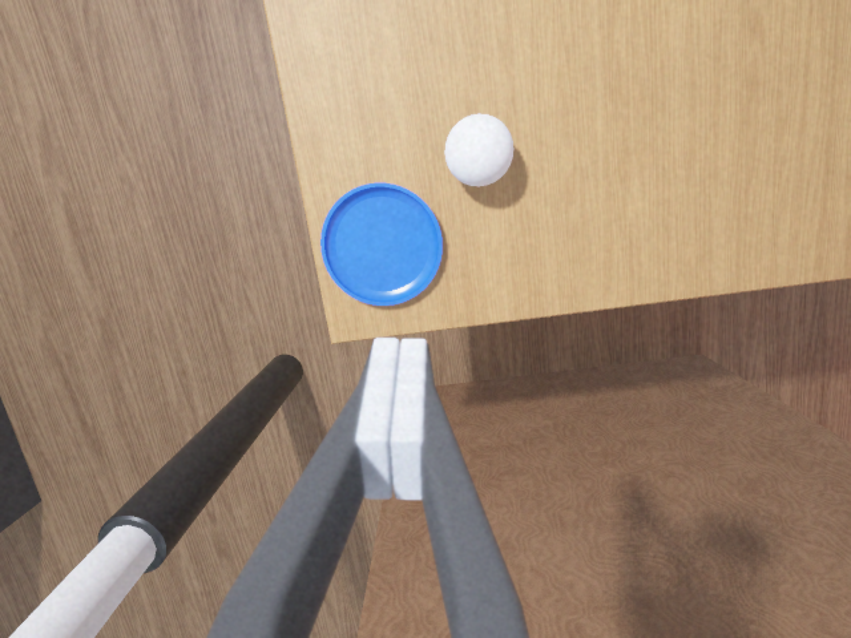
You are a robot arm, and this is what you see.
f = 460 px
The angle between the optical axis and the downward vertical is 15°.
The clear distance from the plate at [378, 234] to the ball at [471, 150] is 4.2 cm.
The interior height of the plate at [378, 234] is 1.0 cm.
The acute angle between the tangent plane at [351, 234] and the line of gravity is 90°.
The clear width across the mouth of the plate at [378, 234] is 12.3 cm.
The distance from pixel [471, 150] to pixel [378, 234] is 13.9 cm.
